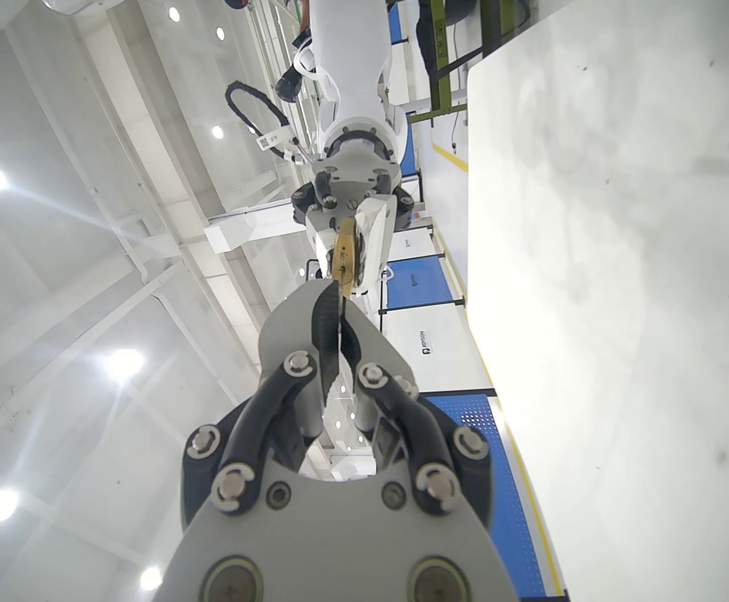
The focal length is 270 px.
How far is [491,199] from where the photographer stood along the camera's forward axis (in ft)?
1.552

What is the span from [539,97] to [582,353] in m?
0.278

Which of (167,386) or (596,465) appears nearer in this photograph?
(596,465)

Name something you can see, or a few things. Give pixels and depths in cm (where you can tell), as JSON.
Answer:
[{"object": "thin key", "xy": [344, 293]}, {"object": "lock", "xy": [344, 257], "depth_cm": 15.6}]

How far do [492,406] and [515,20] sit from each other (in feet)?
8.389

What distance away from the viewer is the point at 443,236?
4.525 m

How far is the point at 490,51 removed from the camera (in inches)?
51.80

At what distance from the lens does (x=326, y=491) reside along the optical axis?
60 mm

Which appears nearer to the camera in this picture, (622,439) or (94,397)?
(622,439)

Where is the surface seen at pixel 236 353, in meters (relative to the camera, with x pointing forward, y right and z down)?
(3.999, -1.605, 0.721)

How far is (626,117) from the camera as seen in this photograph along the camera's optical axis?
17.2cm

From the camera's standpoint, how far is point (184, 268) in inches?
128.04

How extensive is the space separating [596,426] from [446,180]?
4220 millimetres

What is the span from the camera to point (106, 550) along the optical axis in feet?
6.941

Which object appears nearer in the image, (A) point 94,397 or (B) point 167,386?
(A) point 94,397

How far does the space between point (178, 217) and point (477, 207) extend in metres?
3.612

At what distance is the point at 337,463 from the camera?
5.736 metres

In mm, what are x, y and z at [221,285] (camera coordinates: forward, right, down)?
(3633, -1659, -246)
